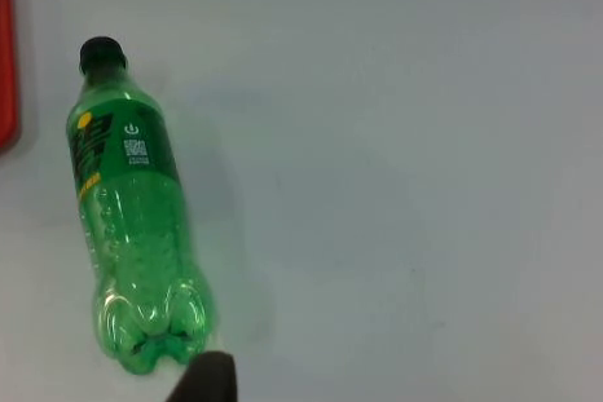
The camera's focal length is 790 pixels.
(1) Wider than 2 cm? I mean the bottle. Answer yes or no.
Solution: yes
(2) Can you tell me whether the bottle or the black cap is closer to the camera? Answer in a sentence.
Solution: The bottle is nearer.
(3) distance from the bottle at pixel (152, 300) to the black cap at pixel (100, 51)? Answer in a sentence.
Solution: I get 20.7 cm.
